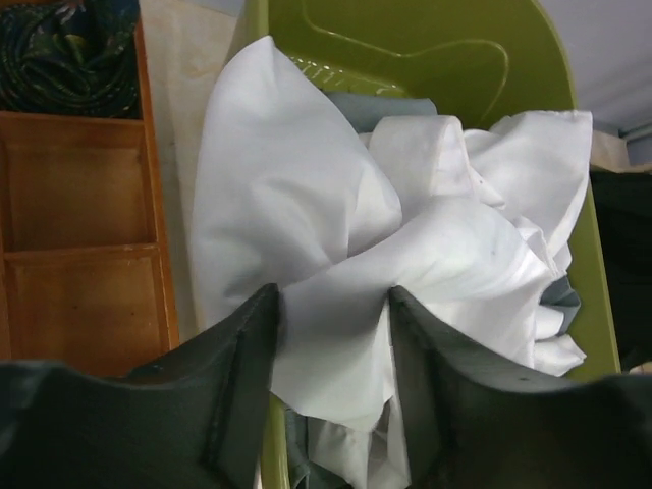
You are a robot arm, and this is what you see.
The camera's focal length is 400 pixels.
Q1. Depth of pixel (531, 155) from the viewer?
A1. Approximately 27.3 centimetres.

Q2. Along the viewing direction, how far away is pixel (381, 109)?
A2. 27.0 centimetres, roughly.

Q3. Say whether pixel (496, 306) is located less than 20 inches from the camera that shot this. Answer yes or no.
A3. Yes

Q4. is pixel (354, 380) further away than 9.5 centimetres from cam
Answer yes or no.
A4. Yes

